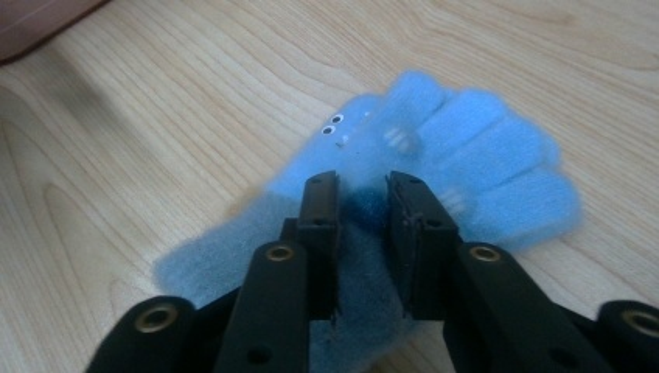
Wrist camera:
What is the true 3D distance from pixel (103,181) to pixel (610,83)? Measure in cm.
approx 22.3 centimeters
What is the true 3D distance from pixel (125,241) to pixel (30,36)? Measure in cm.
approx 13.3 centimeters
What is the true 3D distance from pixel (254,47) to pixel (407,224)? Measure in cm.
approx 13.5 centimeters
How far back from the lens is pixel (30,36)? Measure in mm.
The camera is 177 millimeters from pixel (30,36).
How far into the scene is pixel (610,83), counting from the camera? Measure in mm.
Depth: 144 millimeters.
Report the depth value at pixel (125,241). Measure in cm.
Pixel (125,241) sits about 13.4 centimeters away.
